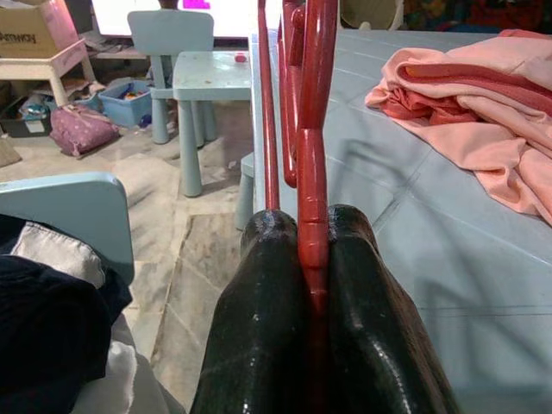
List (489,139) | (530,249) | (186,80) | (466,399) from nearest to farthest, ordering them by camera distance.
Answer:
1. (466,399)
2. (530,249)
3. (489,139)
4. (186,80)

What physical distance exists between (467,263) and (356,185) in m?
0.086

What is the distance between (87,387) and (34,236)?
144 millimetres

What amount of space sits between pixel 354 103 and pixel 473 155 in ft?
0.470

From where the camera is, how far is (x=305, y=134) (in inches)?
3.25

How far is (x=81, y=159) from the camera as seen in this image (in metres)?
1.584

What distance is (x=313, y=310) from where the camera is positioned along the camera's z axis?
0.221ft

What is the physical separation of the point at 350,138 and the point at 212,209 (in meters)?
1.092

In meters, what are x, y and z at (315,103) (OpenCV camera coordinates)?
(0.009, -0.025, 0.081)

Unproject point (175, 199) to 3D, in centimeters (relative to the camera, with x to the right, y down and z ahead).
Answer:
(-40.7, -3.3, 138.1)

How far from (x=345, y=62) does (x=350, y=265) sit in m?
0.509

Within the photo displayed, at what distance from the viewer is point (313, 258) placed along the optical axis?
70mm

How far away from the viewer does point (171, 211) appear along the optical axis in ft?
4.346

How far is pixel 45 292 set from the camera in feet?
0.588

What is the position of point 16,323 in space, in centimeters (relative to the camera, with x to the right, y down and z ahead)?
(-12.3, 5.4, 16.3)

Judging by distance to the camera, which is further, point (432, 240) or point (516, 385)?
point (432, 240)

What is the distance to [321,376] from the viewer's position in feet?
0.213

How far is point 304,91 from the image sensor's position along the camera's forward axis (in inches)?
3.24

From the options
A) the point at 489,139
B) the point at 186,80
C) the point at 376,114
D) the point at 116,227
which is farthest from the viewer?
the point at 186,80

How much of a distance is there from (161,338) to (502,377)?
3.055 feet

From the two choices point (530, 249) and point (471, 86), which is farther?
point (471, 86)

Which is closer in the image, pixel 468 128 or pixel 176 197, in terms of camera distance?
pixel 468 128

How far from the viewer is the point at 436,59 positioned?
0.303 m
